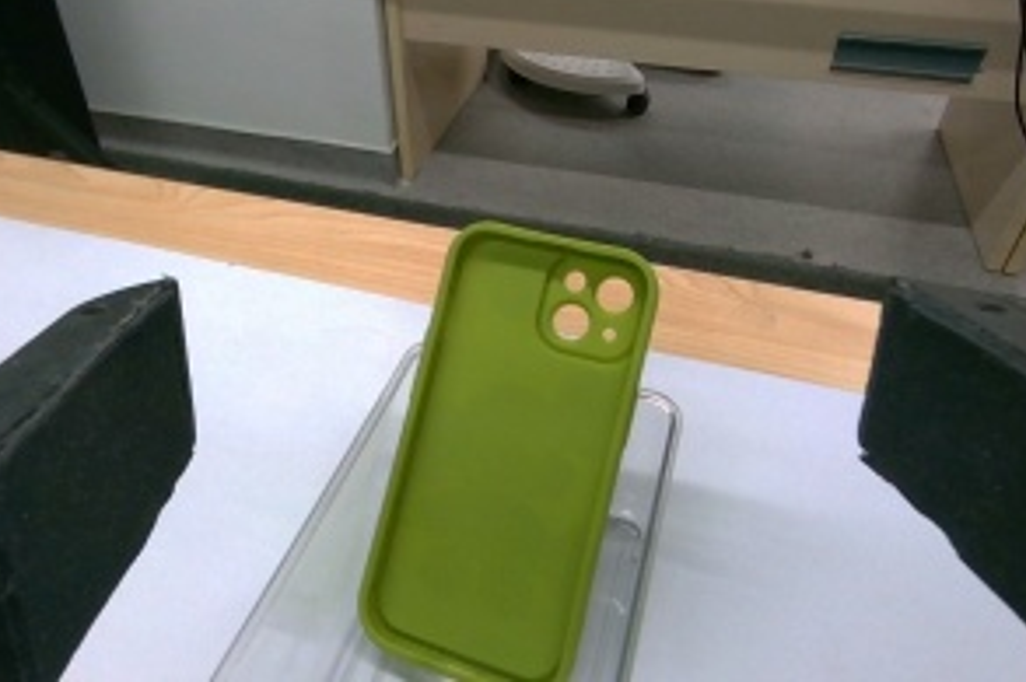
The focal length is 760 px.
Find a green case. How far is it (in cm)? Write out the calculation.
Pixel: (474, 592)
Opposite edges: (405, 432), (613, 480)
Size in pixels = sqrt((613 - 405)**2 + (480 - 432)**2) = 213 px
Actual size ~ 7.5 cm
Depth = focal length * actual size / size in pixels = 760 * 7.5 / 213 = 26.8 cm
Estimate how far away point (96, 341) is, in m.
0.08
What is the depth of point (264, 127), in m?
1.74
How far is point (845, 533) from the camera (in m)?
0.30
